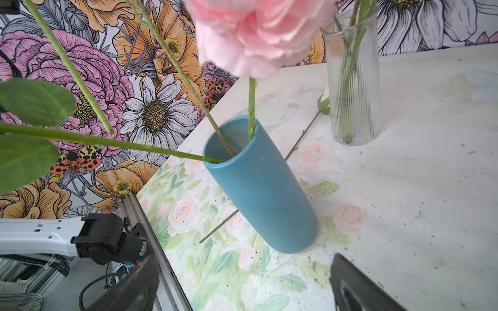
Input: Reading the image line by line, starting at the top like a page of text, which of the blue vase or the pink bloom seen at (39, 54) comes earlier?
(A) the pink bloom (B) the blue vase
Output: A
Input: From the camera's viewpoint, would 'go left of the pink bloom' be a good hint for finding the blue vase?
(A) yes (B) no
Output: B
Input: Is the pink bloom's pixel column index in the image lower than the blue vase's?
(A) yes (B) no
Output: A
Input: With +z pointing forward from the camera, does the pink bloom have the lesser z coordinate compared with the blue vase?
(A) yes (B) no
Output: B
